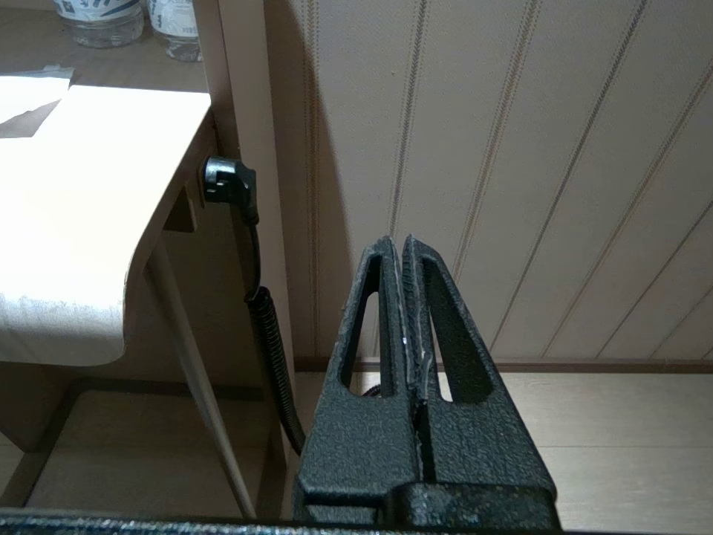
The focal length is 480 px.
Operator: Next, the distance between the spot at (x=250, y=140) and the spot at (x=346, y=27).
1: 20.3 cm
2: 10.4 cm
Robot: 1
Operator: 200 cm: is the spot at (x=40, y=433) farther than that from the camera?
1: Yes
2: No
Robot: 2
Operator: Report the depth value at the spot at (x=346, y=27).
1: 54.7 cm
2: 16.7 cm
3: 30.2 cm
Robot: 1
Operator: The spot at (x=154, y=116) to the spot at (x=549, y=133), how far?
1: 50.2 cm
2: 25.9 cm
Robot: 1
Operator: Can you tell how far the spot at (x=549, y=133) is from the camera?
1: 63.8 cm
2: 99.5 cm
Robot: 1
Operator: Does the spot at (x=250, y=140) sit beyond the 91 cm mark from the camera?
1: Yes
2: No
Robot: 2
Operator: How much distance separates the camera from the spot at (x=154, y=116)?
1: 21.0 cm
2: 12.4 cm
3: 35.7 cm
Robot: 3
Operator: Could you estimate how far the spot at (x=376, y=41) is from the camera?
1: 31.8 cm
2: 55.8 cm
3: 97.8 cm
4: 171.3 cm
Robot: 2
